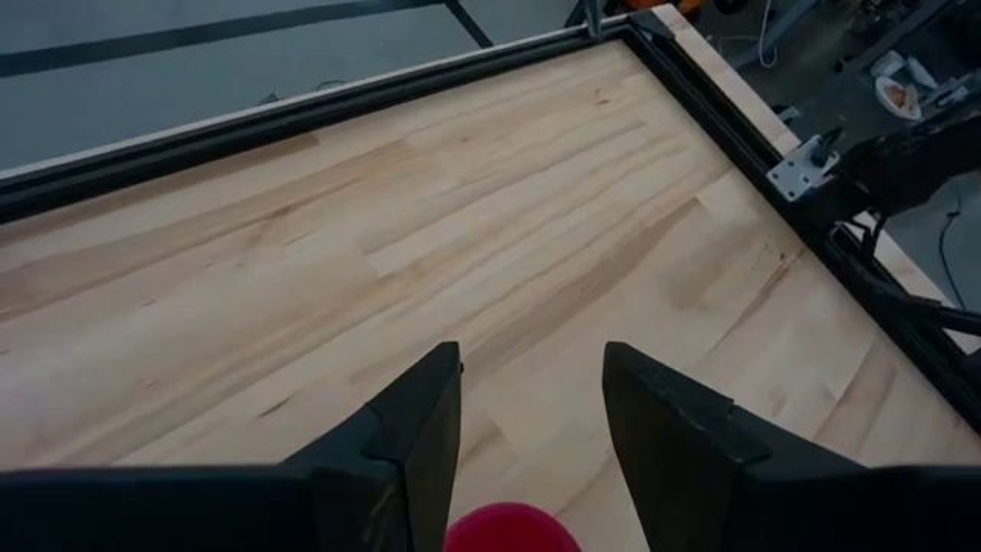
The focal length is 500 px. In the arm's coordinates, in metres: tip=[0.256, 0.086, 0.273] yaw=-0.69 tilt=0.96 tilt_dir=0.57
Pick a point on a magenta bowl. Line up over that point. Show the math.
Magenta bowl: pixel (514, 526)
Where the gripper would land: (343, 510)
Gap right in the image ≈ 0.109 m
Gap up in the image ≈ -0.009 m
Image right, in the arm's axes = (cos(yaw), sin(yaw)) = (cos(-0.69), sin(-0.69)) = (0.771, -0.637)
Image up, in the arm's axes = (-sin(yaw), cos(yaw)) = (0.637, 0.771)
Move = gap right * image right + gap up * image up = 0.109 * (0.771, -0.637) + (-0.009) * (0.637, 0.771) = (0.078, -0.076) m
Goal = tip + move = (0.256, 0.086) + (0.078, -0.076) = (0.334, 0.010) m
Length of the move = sqrt(0.078^2 + (-0.076)^2) = 0.109 m
Already lined up (within 0.02 m)? 0.109 >= 0.02, so no
